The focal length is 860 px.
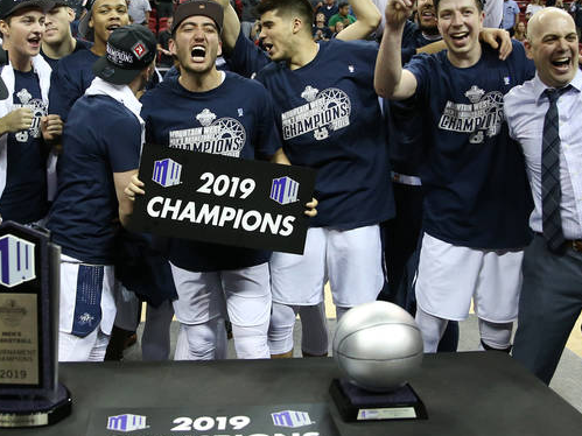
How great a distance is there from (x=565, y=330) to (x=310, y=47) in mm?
1627

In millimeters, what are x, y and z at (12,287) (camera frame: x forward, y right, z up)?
(2069, -686, -172)

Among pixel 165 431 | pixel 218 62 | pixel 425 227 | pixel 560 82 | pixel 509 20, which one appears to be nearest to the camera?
pixel 165 431

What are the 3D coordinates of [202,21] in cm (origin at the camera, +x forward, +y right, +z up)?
(345, -36, 80)

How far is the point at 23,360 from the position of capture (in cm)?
210

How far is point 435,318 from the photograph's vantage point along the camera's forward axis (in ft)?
13.3

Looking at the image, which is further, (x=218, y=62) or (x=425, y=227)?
(x=218, y=62)

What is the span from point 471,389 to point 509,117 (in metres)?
1.58

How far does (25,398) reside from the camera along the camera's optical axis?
7.02 feet

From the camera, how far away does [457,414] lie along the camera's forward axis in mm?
2258

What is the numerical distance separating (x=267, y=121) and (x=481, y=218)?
1.02 metres

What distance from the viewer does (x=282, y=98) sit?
3936mm

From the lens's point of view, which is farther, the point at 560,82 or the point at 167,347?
the point at 167,347

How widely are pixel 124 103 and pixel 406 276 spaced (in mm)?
2381

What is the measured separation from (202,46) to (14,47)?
1275mm

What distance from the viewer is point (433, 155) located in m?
3.90

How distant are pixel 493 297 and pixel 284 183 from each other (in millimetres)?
1281

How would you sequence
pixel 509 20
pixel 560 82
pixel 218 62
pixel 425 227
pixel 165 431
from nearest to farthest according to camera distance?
pixel 165 431
pixel 560 82
pixel 425 227
pixel 218 62
pixel 509 20

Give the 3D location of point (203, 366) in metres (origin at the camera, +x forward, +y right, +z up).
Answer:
(2.50, -0.26, -0.43)

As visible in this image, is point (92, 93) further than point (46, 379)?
Yes

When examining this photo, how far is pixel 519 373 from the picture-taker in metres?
2.55

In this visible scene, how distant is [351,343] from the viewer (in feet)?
7.25

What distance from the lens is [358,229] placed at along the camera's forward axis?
13.0ft
